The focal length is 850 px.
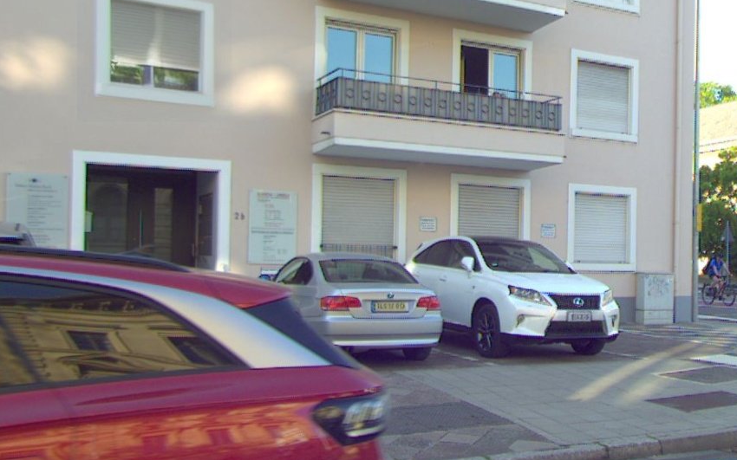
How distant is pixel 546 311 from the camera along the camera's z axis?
11.0 meters

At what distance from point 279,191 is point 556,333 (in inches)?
229

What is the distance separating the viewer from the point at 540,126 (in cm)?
1552

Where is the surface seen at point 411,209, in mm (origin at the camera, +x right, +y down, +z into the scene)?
(825, -375, 15912)

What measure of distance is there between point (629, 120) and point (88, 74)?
1040 cm

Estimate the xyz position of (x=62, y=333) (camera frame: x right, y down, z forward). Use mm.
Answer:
(-972, 325, 2988)

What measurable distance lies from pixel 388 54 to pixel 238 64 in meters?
2.76

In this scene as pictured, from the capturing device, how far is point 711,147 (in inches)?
2421

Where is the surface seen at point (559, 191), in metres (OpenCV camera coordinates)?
(3.88, -0.76, 16.99)

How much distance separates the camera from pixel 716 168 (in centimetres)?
5182

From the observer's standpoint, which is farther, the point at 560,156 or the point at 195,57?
the point at 560,156

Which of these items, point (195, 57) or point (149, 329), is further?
point (195, 57)

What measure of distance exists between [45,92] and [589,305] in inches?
340

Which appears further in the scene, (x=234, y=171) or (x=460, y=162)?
(x=460, y=162)

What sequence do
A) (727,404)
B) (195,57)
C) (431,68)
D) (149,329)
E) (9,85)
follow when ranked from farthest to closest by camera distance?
(431,68)
(195,57)
(9,85)
(727,404)
(149,329)

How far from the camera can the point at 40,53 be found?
13.8 meters

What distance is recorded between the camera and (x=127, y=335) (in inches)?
117

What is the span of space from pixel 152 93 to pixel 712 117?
61.1m

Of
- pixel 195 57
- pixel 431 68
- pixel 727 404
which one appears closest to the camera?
pixel 727 404

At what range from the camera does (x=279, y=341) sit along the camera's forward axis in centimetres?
301

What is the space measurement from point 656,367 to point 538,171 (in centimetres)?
705

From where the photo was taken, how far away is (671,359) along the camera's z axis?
11.1 meters

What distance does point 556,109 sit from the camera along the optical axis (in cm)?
1705
